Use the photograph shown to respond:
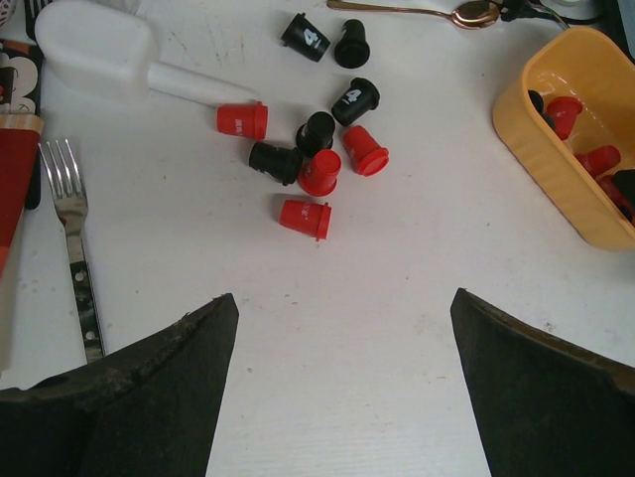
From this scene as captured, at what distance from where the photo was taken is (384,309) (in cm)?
37.1

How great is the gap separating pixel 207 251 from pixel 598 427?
1.026ft

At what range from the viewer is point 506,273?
412mm

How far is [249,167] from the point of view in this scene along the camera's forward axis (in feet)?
1.205

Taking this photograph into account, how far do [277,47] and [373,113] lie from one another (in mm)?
121

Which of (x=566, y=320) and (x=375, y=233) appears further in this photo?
(x=566, y=320)

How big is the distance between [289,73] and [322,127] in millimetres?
93

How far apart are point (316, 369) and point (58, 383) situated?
290mm

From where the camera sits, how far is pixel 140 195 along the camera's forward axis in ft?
1.109

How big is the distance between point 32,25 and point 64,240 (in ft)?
0.638

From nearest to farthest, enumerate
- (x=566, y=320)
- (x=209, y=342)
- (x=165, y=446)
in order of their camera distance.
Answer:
(x=165, y=446) → (x=209, y=342) → (x=566, y=320)

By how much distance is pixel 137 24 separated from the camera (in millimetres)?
326

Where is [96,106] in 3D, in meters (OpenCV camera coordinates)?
(-0.198, -0.119, 0.344)

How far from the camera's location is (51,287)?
30.6cm

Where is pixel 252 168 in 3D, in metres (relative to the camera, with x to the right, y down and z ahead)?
(-0.062, -0.067, 0.367)

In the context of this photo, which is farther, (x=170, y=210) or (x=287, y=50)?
(x=287, y=50)

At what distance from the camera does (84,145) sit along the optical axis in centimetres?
33.5

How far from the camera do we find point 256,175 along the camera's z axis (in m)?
0.367

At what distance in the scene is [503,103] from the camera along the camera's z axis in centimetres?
41.2

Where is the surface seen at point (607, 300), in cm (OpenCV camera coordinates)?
(32.9, 6.9, 43.7)

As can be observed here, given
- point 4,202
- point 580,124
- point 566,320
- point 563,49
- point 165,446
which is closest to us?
point 165,446

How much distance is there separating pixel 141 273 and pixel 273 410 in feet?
0.527
